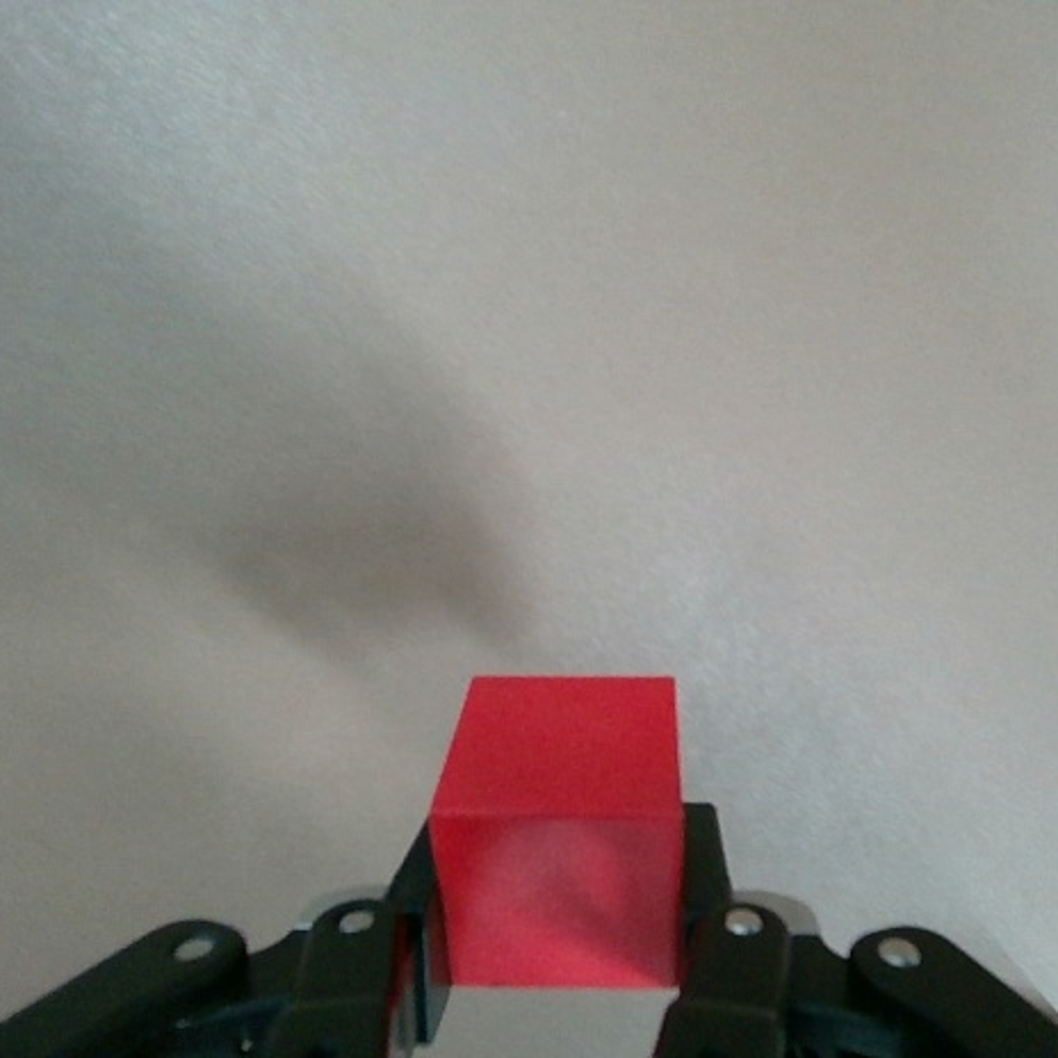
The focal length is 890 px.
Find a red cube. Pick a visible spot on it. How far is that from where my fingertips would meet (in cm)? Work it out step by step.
Where the fingertips would meet: pixel (573, 891), depth ~ 16.4 cm
Red cube: pixel (557, 831), depth ~ 12.3 cm
Ahead = object depth - fingertip depth = 12.3 - 16.4 = -4.1 cm
Right of the fingertips ~ 0.0 cm
Down from the fingertips ~ -2.4 cm
Total distance = sqrt(ahead**2 + right**2 + down**2) = sqrt((-4.1)**2 + 0.0**2 + (-2.4)**2) = 4.8 cm
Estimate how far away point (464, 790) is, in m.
0.126
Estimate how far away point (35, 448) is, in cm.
18.3
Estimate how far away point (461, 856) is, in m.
0.125
